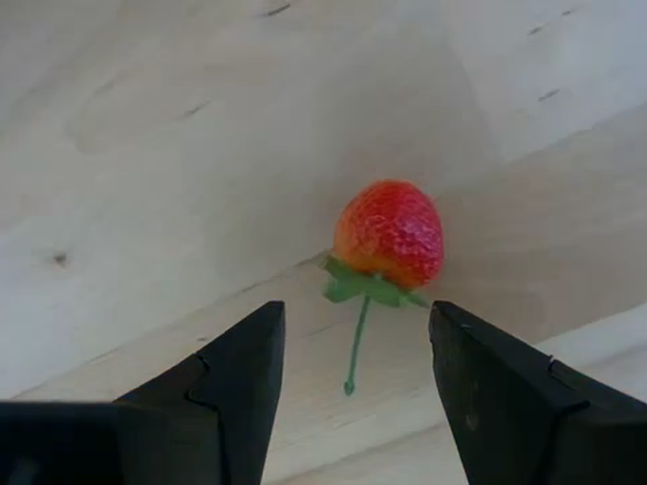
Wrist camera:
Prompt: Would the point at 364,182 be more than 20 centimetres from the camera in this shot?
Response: no

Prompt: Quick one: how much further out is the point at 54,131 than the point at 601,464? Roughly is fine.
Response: 7 centimetres

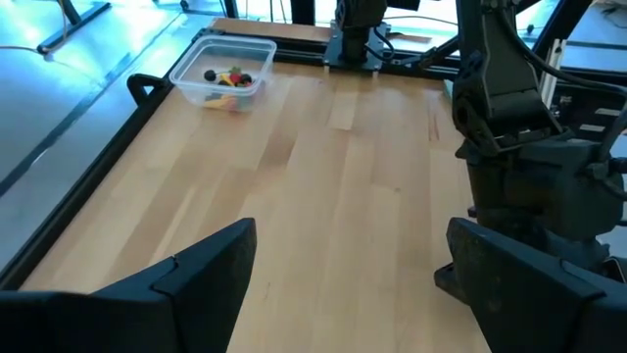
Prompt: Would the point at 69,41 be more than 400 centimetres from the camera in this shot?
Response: no

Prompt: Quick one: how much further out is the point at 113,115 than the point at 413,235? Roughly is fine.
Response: 146 centimetres

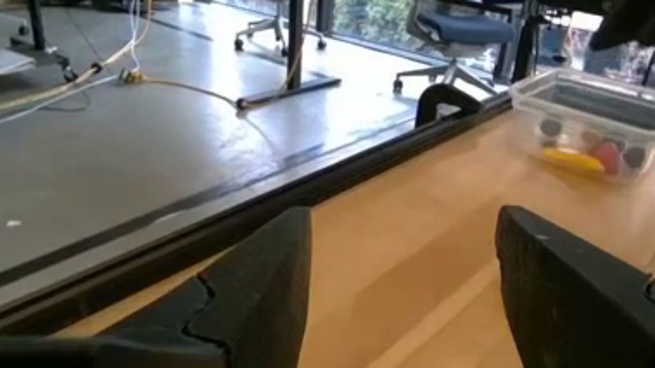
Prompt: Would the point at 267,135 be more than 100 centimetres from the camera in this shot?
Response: yes

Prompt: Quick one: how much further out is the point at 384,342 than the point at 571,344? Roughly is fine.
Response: 27 centimetres

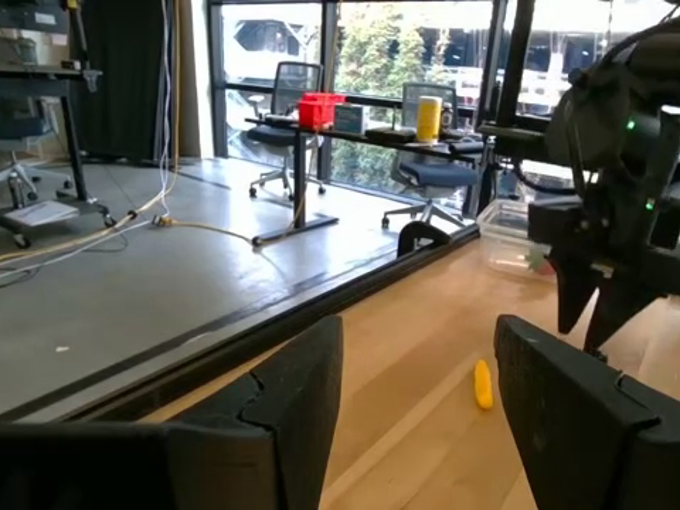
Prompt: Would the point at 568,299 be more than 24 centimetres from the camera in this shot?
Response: yes

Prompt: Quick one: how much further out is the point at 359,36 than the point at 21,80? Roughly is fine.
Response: 94 centimetres

